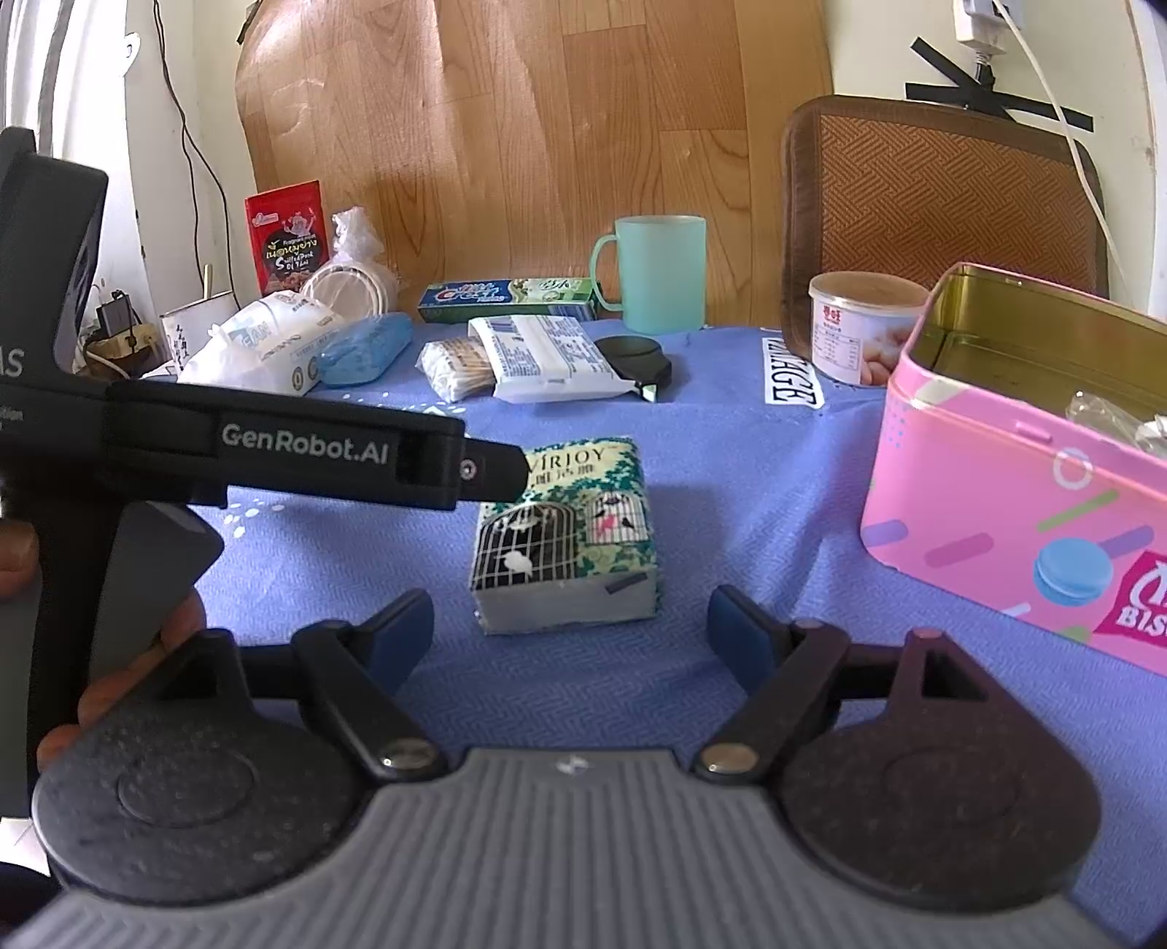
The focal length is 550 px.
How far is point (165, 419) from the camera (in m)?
0.090
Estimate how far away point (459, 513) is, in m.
0.218
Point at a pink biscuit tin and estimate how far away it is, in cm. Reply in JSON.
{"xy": [1014, 509], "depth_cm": 12.0}
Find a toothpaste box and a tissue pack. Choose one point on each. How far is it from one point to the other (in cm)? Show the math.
Toothpaste box: at (459, 301), depth ≈ 55.0 cm
Tissue pack: at (565, 555), depth ≈ 15.5 cm
Offset in the image plane ≈ 23.0 cm
Depth offset = 55.0 - 15.5 = 39.5 cm
Straight-line distance = sqrt(offset in the image plane^2 + depth offset^2) = sqrt(23.0^2 + 39.5^2) = 45.7 cm
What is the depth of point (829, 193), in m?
0.411
